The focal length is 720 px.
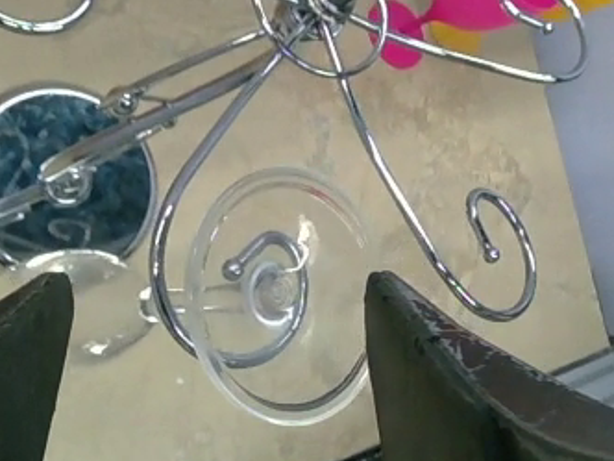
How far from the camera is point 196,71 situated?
1.915 ft

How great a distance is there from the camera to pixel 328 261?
0.21m

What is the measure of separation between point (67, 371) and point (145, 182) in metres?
0.14

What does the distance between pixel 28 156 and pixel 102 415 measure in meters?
0.18

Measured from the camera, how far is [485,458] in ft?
0.25

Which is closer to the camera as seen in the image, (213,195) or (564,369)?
(213,195)

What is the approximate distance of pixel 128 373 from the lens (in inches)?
20.30

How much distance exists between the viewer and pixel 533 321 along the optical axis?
78.0cm

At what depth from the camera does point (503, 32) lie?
0.83 meters

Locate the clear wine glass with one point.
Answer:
(276,295)

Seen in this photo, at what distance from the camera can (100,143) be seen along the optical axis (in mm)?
368

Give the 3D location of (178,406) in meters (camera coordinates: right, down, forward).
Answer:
(-0.095, 0.128, 0.535)

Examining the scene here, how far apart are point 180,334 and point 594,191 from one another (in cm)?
79.1

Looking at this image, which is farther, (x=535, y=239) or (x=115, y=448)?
(x=535, y=239)

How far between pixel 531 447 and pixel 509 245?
0.73 m

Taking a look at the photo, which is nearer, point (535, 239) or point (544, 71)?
point (535, 239)

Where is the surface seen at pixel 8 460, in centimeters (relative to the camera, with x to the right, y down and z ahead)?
(-4.5, 3.4, 10.8)

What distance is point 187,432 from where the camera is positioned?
53.6cm
